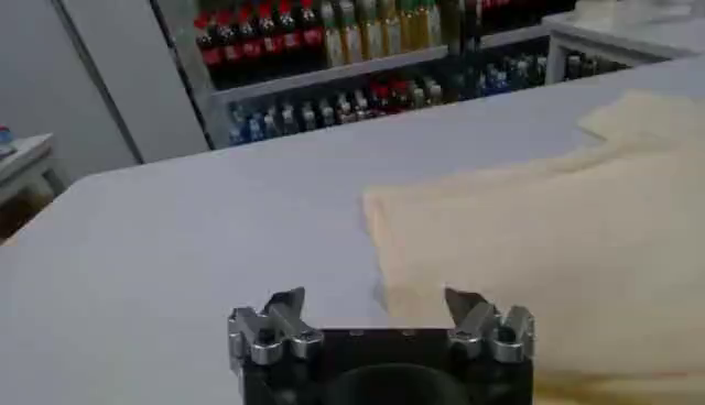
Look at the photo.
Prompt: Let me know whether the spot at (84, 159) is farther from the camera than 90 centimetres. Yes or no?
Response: yes

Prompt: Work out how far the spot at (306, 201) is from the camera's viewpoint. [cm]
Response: 47.3 centimetres

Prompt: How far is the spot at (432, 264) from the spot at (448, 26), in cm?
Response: 120.0 centimetres

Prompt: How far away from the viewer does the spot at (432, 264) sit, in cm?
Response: 34.1 centimetres

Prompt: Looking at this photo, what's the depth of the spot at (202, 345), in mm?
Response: 308 millimetres

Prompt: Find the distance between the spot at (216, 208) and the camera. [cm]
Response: 49.7 centimetres

